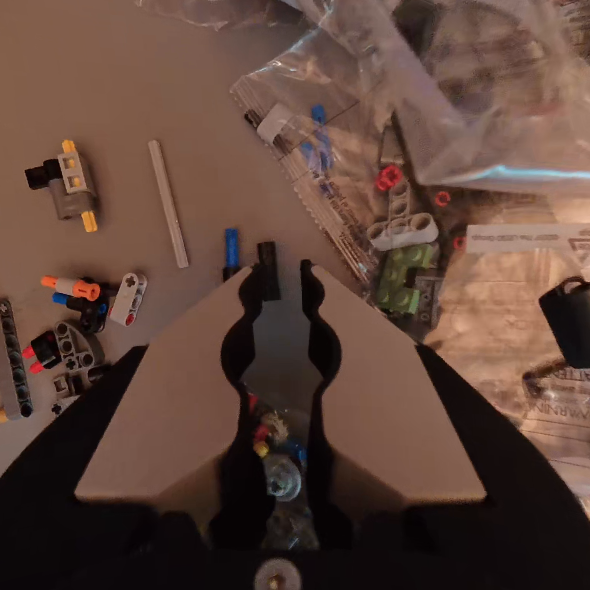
**In terms of distance from the camera, does pixel <305, 402> exceed pixel <228, 404>? Yes or no?**
yes

**How far would I have to move to get from the grey table @ <10, 7> to pixel <530, 354> in a straight line in cm? Reply in plain English.**
The Euclidean distance from the grey table @ <10, 7> to pixel <530, 354> measures 25.8cm.

**Does pixel <530, 354> lie farther from the camera than the grey table @ <10, 7>? Yes or no?**
no

**how far is it the blue pin @ <231, 246> to the grey axle @ <167, 202>
(in cm) Reply in plain English.**
From the blue pin @ <231, 246> to the grey axle @ <167, 202> it is 3.5cm.

**how far is pixel <265, 130> from the grey beam @ <10, 355> in real life
(in cm) Reply in plain English.**
The vector from the grey beam @ <10, 355> to pixel <265, 130> has a length of 15.3cm.

